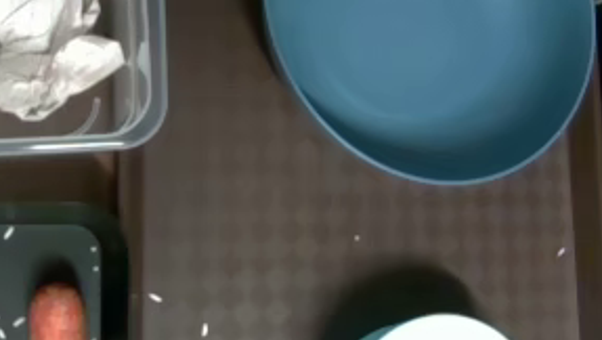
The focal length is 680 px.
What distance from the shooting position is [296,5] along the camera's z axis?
0.396 meters

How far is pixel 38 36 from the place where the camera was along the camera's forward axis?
1.009 ft

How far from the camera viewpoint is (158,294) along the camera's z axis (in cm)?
35.6

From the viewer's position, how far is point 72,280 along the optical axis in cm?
33.9

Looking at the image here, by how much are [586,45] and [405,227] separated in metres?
0.147

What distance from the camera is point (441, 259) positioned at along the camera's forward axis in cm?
42.0

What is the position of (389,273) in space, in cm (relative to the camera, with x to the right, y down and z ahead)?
(5.0, 6.0, 40.7)

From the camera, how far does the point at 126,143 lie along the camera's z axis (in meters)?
0.268

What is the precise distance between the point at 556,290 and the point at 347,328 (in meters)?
0.145

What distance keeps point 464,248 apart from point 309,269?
102 millimetres

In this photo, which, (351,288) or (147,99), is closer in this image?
(147,99)

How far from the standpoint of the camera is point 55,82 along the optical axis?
0.308m

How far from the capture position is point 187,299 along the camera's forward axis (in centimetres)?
36.1

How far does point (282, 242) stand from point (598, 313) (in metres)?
0.216

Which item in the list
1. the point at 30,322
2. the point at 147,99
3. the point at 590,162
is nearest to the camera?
the point at 147,99

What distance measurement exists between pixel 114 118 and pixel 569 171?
29.5 centimetres

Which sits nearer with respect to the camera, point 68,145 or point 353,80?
point 68,145

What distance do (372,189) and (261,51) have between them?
0.104 m

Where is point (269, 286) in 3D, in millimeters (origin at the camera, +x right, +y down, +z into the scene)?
(-19, 64, 379)

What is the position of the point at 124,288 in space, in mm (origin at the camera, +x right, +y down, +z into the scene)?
(-92, 62, 348)

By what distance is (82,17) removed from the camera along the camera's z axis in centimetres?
30.7

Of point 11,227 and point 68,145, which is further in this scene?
point 11,227

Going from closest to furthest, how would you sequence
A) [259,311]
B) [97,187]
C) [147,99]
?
1. [147,99]
2. [97,187]
3. [259,311]
